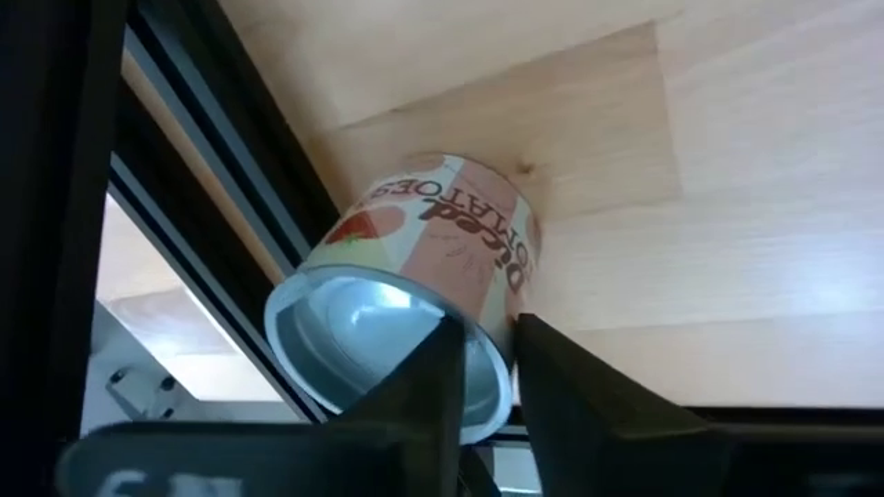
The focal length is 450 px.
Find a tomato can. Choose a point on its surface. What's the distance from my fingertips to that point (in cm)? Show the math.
Where the fingertips would meet: pixel (487, 331), depth ~ 11.0 cm
Tomato can: pixel (413, 282), depth ~ 9.4 cm
Ahead = object depth - fingertip depth = 9.4 - 11.0 = -1.6 cm
Right of the fingertips ~ -1.7 cm
Down from the fingertips ~ -1.3 cm
Straight-line distance = sqrt(ahead**2 + right**2 + down**2) = sqrt((-1.6)**2 + (-1.7)**2 + (-1.3)**2) = 2.7 cm
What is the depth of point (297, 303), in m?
0.118
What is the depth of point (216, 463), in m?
0.036
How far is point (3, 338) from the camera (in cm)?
7.9
